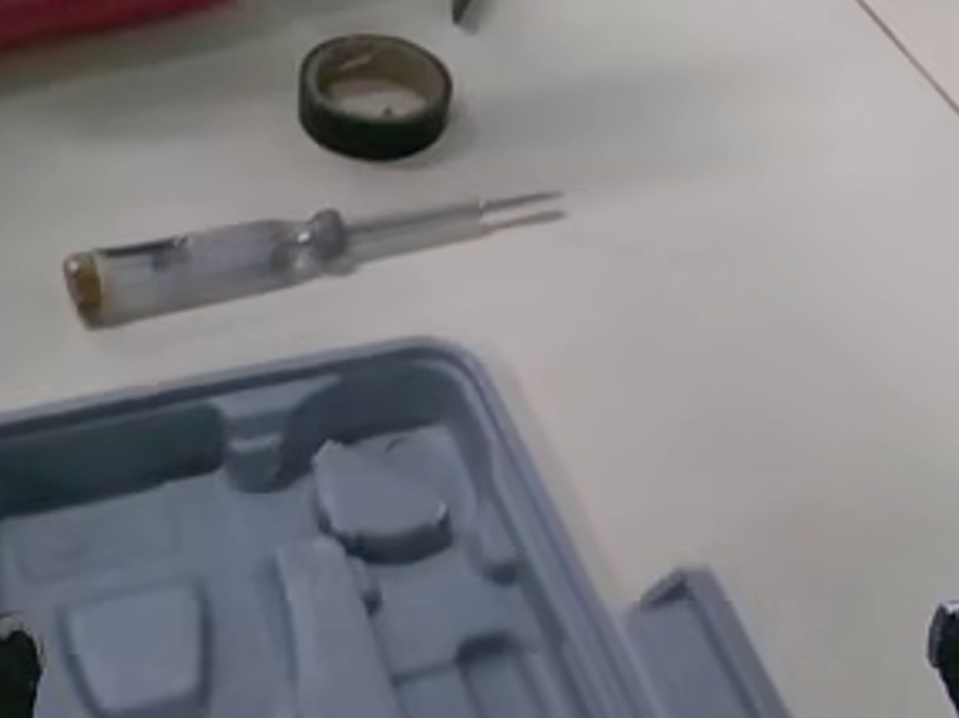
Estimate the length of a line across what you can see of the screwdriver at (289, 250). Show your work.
Real size: about 12.9 cm
Opposite edges: (71, 294), (558, 197)
Size in pixels = sqrt((558 - 71)^2 + (294 - 197)^2) = 497 px
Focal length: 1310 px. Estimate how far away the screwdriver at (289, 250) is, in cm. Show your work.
Depth = focal length * real size / size in pixels = 1310 * 12.9 / 497 = 34.0 cm
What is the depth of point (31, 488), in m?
0.272
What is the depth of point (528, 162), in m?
0.353
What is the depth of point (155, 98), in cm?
35.9
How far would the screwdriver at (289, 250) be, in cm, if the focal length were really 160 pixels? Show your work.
Depth = focal length * real size / size in pixels = 160 * 12.9 / 497 = 4.2 cm
